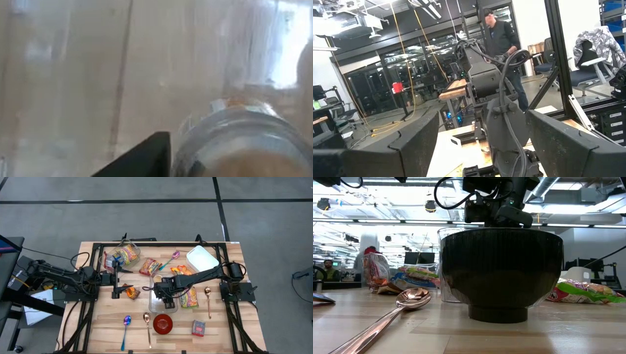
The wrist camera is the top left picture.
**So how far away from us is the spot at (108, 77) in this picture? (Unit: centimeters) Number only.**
17.0

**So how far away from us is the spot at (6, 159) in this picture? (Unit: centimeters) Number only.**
17.7

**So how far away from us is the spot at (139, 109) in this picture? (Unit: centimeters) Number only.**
16.9

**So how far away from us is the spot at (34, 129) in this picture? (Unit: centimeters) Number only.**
17.5

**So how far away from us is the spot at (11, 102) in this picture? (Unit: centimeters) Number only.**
17.5

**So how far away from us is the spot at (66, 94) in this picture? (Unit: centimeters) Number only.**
17.2

